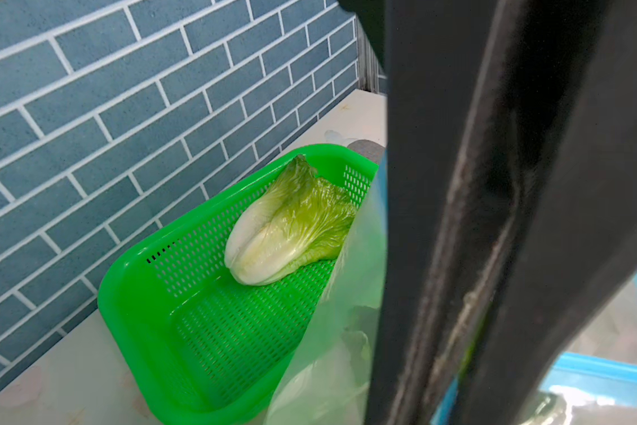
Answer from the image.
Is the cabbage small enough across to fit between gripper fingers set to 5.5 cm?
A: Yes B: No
B
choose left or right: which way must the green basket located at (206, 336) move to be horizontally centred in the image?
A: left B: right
B
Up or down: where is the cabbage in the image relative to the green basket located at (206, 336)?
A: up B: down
A
